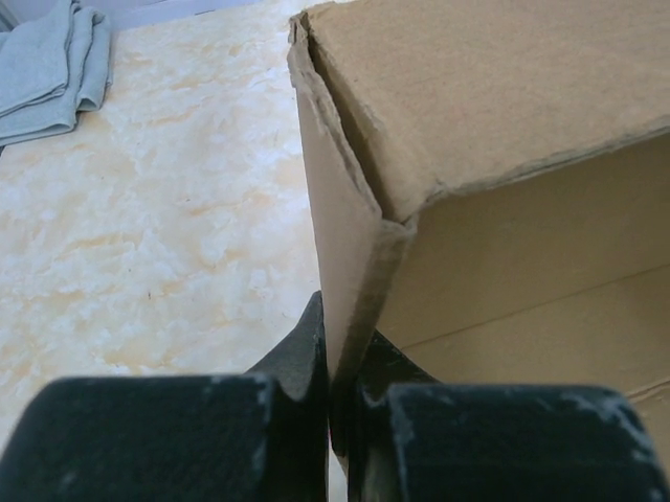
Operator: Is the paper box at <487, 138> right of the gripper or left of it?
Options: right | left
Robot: right
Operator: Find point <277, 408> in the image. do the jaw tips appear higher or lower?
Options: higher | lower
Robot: higher
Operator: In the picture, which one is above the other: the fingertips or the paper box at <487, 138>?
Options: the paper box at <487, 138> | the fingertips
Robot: the paper box at <487, 138>
